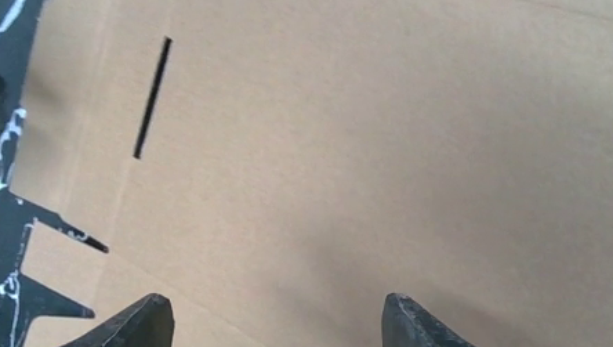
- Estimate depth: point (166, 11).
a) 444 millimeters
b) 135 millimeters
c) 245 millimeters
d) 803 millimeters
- c
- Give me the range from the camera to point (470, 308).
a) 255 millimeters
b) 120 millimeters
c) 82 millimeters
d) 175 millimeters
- d
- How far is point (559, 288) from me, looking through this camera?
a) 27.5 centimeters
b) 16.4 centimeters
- b
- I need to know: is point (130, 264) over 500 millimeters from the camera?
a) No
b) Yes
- a
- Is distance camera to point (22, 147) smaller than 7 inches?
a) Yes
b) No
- b
